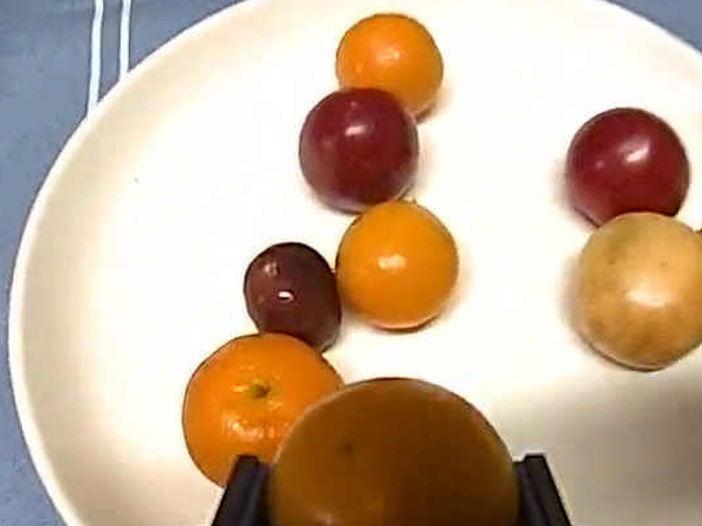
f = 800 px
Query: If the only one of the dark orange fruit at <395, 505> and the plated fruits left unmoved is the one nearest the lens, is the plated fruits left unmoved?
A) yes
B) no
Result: B
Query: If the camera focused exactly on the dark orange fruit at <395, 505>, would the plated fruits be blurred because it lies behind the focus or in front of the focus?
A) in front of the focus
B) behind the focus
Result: B
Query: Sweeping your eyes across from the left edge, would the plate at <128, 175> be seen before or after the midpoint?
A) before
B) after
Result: A
